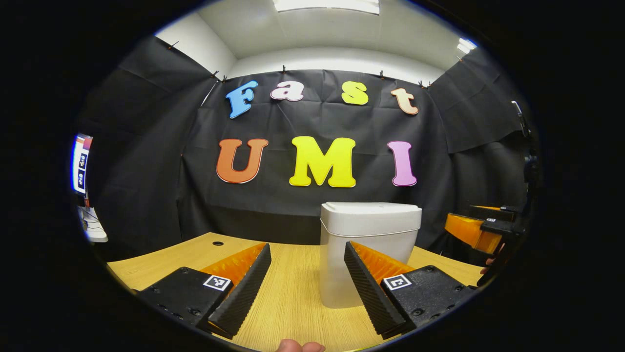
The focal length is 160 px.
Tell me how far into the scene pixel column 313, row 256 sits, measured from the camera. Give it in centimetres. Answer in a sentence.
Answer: I'd estimate 55.1 cm.
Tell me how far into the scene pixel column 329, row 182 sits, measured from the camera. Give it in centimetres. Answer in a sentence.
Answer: I'd estimate 75.3 cm.
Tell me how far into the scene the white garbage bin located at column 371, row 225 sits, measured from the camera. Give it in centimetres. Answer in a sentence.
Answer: I'd estimate 21.7 cm.
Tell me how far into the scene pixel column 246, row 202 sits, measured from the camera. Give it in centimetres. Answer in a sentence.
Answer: I'd estimate 69.8 cm.
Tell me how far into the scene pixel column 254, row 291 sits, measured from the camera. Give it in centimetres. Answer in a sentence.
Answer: I'd estimate 8.1 cm.
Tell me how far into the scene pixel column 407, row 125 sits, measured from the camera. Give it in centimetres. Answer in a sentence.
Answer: I'd estimate 76.2 cm.
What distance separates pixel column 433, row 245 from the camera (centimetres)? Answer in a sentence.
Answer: It's about 62.3 cm away.
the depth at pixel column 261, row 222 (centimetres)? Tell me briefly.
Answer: Somewhere near 68.1 cm.
